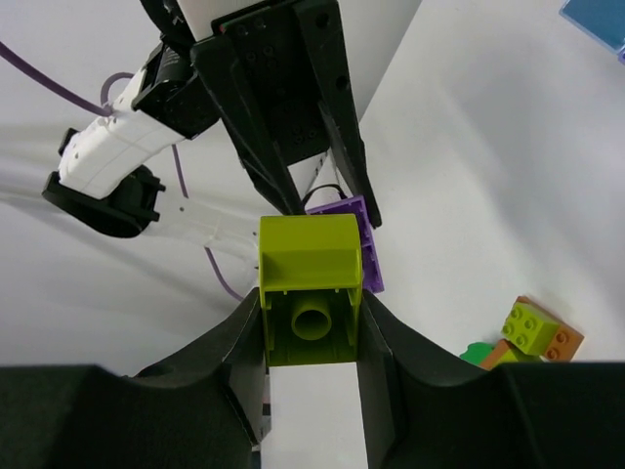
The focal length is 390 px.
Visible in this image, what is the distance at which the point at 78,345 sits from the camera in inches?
56.18

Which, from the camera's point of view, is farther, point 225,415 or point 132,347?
point 132,347

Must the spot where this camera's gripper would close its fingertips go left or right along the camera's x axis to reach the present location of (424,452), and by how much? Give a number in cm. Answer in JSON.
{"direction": "right", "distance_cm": 2.0}

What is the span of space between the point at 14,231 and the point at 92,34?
2.083 feet

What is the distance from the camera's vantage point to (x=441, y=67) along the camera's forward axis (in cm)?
54.5

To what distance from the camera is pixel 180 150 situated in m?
0.892

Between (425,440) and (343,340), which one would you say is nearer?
(425,440)

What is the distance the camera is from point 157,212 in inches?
20.27

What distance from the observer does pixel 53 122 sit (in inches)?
31.36

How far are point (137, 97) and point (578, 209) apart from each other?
1.277ft

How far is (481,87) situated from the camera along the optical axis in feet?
1.508

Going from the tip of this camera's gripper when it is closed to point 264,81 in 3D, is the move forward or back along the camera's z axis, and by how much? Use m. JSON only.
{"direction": "forward", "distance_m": 0.074}

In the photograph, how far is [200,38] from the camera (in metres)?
0.206

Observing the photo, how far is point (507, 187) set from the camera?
397 millimetres

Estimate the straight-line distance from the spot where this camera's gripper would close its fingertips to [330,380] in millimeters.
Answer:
590

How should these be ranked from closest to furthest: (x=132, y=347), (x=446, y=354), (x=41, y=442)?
1. (x=41, y=442)
2. (x=446, y=354)
3. (x=132, y=347)

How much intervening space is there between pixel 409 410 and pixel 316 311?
0.231 ft

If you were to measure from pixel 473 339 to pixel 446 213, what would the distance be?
0.158m

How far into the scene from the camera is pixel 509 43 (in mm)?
429

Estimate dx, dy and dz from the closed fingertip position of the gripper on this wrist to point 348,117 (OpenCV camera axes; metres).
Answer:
(0.019, -0.089, 0.065)

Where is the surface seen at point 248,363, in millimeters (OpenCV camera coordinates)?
(-17, 30, 93)

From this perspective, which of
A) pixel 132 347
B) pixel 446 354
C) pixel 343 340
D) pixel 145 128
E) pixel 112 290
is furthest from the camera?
pixel 132 347

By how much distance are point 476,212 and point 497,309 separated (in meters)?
0.112

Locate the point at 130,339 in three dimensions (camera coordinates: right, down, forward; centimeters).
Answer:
(-72.1, 38.2, 145.3)

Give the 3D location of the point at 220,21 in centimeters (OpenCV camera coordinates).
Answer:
(-5.2, -11.4, 19.9)

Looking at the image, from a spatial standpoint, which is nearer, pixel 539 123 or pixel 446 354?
pixel 446 354

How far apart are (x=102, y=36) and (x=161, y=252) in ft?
2.086
